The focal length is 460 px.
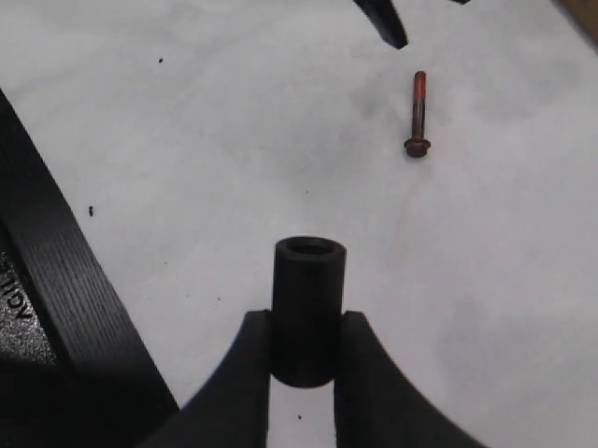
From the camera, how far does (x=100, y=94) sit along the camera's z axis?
0.376 metres

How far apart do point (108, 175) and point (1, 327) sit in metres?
0.130

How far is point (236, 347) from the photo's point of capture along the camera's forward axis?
0.096 m

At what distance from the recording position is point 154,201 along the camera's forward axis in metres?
0.358

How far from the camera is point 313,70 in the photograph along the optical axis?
38.6 centimetres

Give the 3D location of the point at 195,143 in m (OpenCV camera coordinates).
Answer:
(-0.087, -0.049, 0.369)

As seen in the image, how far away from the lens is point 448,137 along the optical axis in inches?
14.81

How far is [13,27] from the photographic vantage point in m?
0.388

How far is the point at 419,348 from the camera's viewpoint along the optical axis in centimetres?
33.9

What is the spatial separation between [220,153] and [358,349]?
0.292 m

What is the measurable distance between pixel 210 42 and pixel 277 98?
2.95 inches

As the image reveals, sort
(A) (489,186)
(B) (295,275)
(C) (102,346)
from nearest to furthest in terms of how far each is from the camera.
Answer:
(B) (295,275)
(C) (102,346)
(A) (489,186)

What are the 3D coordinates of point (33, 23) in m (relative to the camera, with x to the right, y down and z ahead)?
(-0.227, -0.152, 0.389)

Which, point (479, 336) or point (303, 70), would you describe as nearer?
point (479, 336)

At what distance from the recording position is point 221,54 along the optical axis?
0.387 meters

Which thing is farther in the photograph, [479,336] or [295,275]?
[479,336]

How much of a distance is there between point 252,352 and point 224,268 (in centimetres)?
25.9

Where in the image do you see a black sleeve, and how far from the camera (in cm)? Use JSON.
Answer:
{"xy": [308, 279], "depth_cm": 10.5}
